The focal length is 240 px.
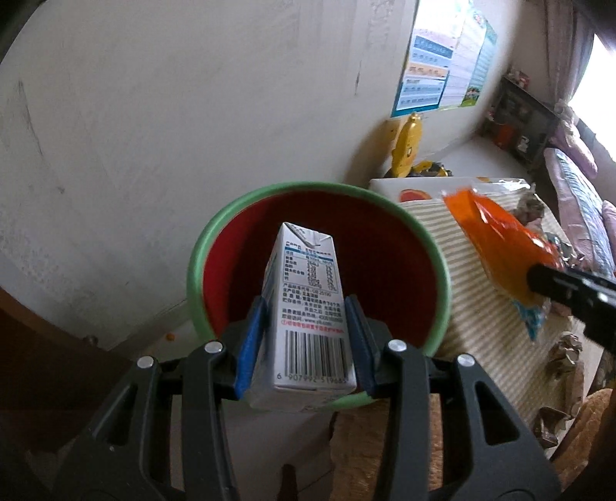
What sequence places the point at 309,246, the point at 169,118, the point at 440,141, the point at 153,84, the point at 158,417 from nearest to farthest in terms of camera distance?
the point at 158,417 < the point at 309,246 < the point at 153,84 < the point at 169,118 < the point at 440,141

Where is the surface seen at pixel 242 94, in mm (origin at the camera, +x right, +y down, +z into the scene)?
(-98, -227, 304)

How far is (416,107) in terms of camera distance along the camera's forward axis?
66.3 centimetres

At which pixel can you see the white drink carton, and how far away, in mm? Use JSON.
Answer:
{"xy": [304, 316], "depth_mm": 105}

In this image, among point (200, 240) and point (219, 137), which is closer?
point (200, 240)

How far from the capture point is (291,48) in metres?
0.29

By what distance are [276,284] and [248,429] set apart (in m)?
0.63

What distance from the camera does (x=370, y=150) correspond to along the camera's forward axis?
2.195ft

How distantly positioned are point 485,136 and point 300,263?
2647 mm

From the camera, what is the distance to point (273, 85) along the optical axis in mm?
326

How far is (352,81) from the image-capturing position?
1.385 feet

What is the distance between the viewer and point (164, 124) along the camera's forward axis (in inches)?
10.04

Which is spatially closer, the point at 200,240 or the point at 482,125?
the point at 200,240

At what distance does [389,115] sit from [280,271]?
26.67 inches

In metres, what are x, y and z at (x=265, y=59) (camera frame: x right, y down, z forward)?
(-0.063, -0.277, 0.279)

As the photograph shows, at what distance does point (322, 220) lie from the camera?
297mm

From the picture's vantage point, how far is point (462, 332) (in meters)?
0.20

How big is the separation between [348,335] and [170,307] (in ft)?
1.90
